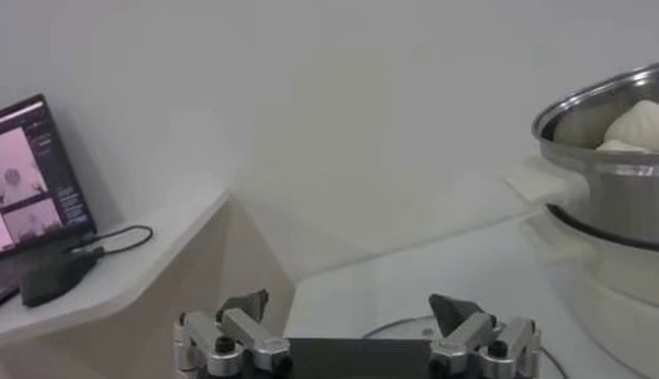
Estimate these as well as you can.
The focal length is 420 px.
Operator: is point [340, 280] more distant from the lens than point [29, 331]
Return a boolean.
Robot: True
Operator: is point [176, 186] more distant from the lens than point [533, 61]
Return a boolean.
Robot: True
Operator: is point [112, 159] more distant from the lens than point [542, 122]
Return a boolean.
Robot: True
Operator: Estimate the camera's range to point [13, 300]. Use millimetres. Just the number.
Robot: 527
